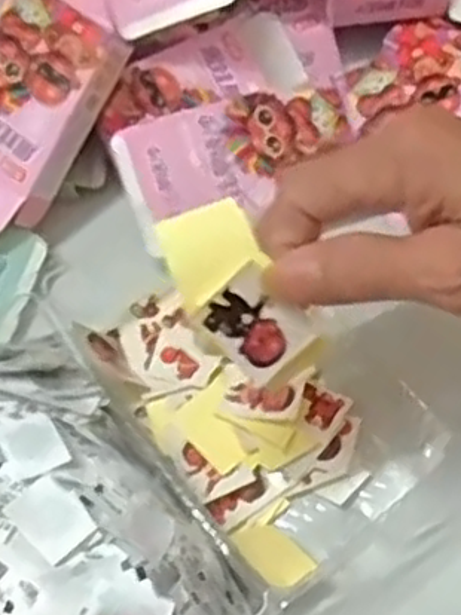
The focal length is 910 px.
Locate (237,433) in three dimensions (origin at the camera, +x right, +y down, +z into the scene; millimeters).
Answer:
(3, 59, 421)

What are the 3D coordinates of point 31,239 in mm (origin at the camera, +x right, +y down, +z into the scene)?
(-100, -32, 483)

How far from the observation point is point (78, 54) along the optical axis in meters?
0.46

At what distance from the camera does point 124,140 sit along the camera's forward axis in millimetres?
475

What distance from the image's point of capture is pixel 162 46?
1.639 feet

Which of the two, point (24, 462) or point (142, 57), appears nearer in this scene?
point (24, 462)

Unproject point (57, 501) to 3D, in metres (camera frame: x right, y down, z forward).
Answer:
(-0.070, 0.079, 0.367)

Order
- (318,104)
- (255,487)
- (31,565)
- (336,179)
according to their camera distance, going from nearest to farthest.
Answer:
(336,179), (31,565), (255,487), (318,104)

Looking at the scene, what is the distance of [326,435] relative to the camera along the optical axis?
16.63 inches

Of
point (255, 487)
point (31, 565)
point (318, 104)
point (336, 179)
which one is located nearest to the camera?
point (336, 179)

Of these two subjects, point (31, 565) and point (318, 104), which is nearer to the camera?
point (31, 565)

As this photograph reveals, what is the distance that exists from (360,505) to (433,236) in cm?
17.0

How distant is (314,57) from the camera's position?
53.3cm

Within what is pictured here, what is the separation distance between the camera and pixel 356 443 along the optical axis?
0.42m

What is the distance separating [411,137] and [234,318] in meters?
0.09

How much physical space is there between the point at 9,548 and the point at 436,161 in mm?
218

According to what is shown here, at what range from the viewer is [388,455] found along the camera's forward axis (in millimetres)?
425

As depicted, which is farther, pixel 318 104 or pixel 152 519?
pixel 318 104

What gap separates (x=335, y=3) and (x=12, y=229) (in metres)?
0.21

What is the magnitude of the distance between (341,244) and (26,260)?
0.22 m

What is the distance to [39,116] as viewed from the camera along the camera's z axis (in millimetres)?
470

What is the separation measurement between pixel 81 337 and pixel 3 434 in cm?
7.1

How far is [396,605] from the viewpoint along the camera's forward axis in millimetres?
393
